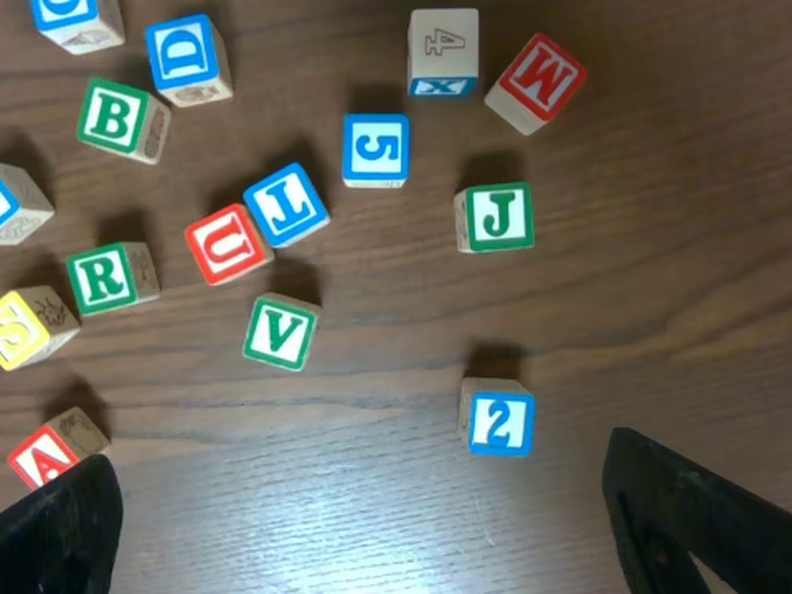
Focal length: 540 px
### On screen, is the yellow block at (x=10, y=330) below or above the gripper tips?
Above.

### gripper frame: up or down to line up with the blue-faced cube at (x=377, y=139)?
Up.

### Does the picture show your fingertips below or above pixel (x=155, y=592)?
Above.

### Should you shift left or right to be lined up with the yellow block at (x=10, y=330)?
Left.

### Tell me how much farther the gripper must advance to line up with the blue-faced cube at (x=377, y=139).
Roughly 7.1 inches.

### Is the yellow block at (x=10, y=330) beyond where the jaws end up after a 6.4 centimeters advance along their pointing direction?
Yes.

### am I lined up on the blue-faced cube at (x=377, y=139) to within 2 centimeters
No.

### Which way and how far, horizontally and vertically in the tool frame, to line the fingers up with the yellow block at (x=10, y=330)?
Left 6.4 inches, then down 2.1 inches.

